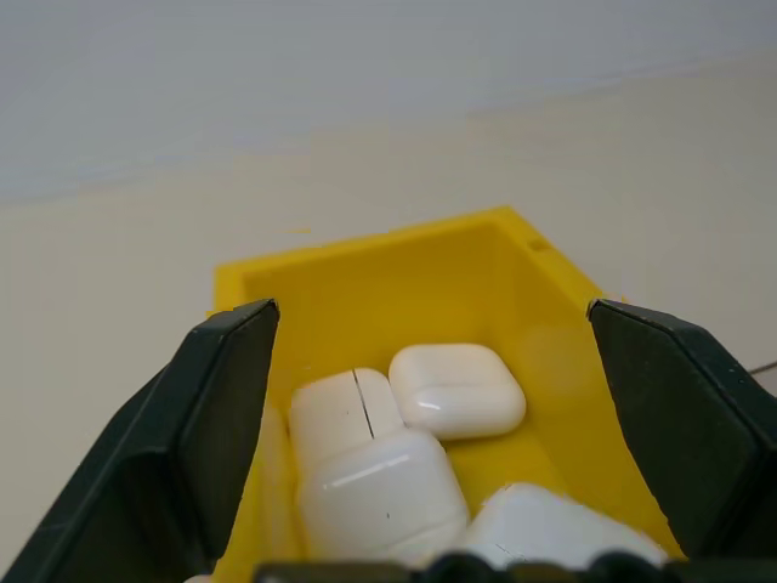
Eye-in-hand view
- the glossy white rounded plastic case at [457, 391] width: 5 centimeters
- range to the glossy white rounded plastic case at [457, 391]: 20 centimeters
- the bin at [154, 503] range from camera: 6 centimeters
